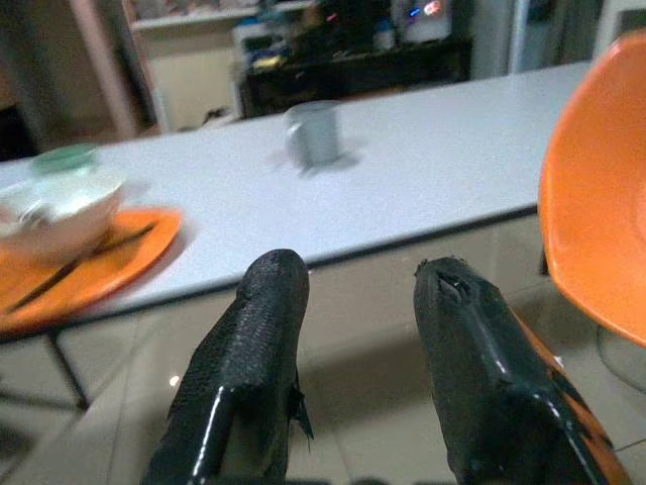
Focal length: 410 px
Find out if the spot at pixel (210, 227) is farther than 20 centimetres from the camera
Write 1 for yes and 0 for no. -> 1
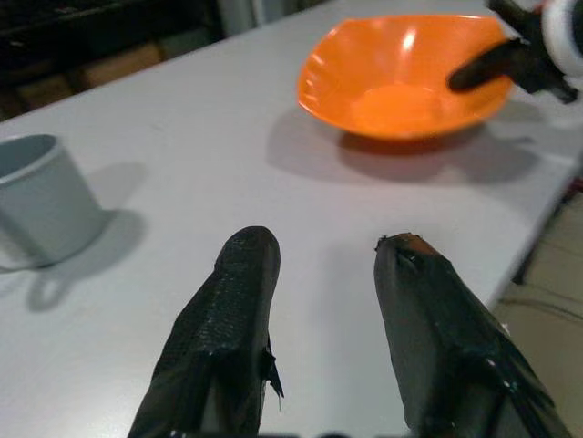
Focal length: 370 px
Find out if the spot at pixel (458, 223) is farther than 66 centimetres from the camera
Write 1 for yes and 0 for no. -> 0
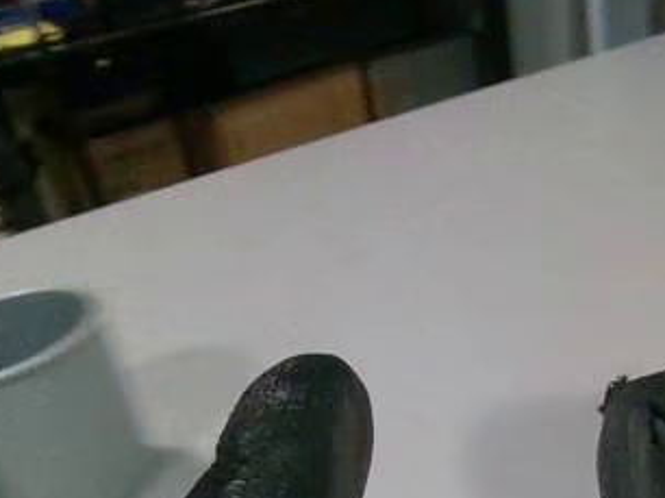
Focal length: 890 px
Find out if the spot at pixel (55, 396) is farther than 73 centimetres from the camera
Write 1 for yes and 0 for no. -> 0
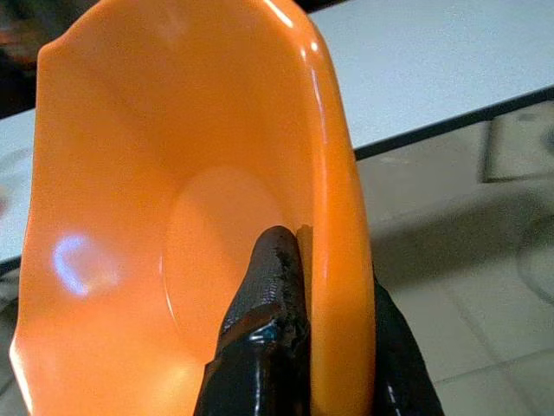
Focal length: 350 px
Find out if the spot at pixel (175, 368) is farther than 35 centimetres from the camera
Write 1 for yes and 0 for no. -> 0
